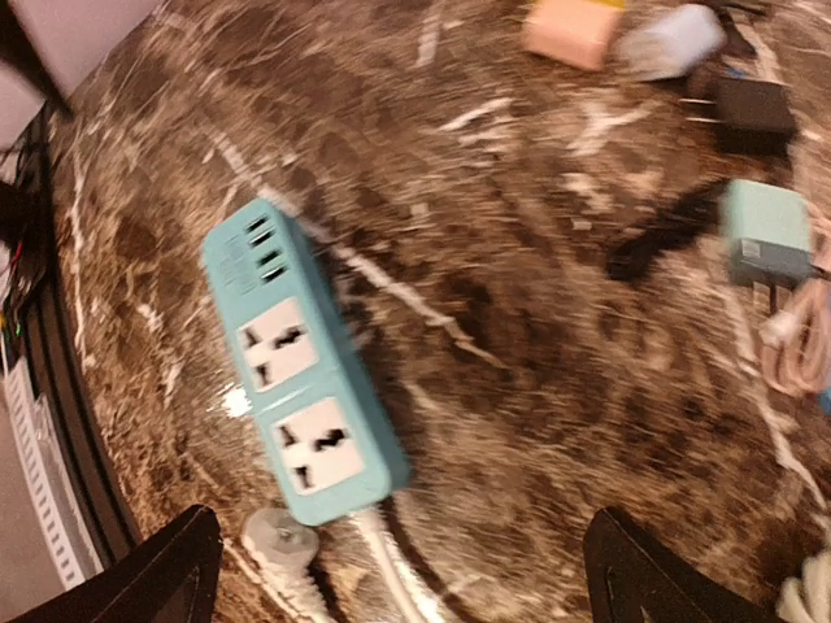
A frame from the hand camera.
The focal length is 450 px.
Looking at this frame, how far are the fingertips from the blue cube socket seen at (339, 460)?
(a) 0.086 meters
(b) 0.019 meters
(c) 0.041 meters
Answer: (a) 0.086 meters
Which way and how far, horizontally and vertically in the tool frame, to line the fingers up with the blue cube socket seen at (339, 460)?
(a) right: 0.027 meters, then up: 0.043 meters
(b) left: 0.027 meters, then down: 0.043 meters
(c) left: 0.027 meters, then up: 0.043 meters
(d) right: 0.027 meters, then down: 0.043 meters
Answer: (b) left: 0.027 meters, then down: 0.043 meters
